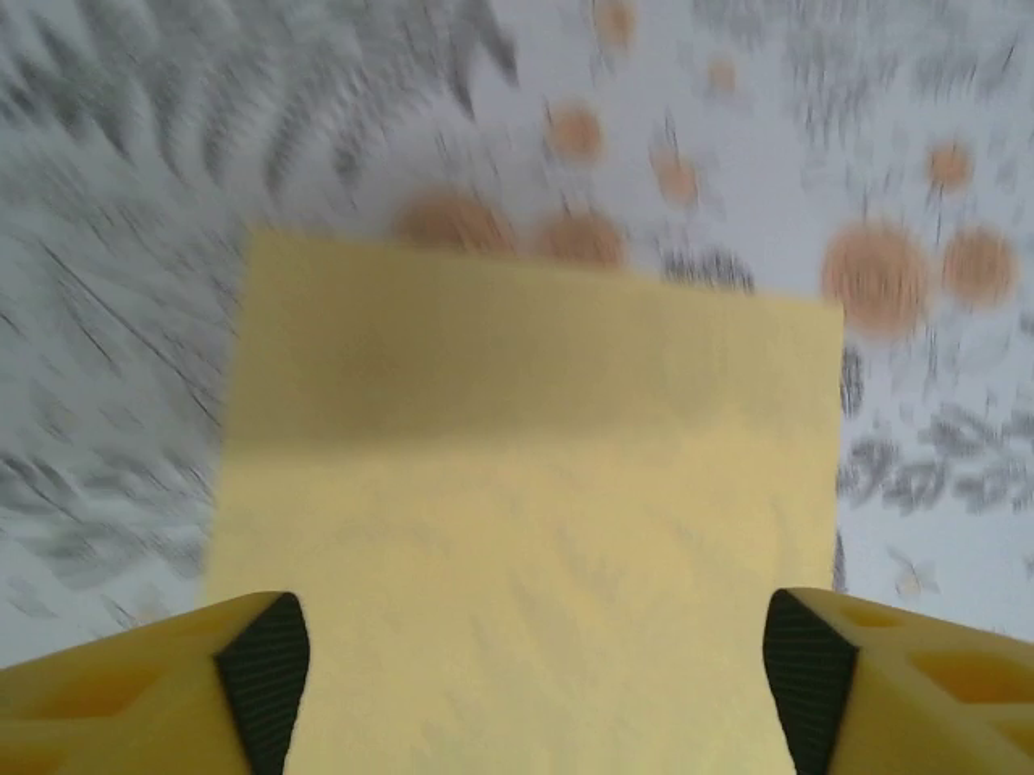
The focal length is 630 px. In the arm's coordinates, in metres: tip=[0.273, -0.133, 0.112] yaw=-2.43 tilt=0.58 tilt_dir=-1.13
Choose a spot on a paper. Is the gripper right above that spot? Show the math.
Paper: at (533, 485)
Spot straight below the gripper: (476, 537)
Error right in the image ~ 0.018 m
Error up in the image ~ 0.015 m
Image right, in the arm's axes = (cos(yaw), sin(yaw)) = (cos(-2.43), sin(-2.43)) = (-0.757, -0.653)
Image up, in the arm's axes = (-sin(yaw), cos(yaw)) = (0.653, -0.757)
Move = error right * image right + error up * image up = 0.018 * (-0.757, -0.653) + 0.015 * (0.653, -0.757) = (-0.004, -0.023) m
Target = tip + move = (0.273, -0.133) + (-0.004, -0.023) = (0.269, -0.156) m
Length of the move = sqrt((-0.004)**2 + (-0.023)**2) = 0.023 m
Lined up (within 0.02 m)? 0.023 >= 0.02, so no
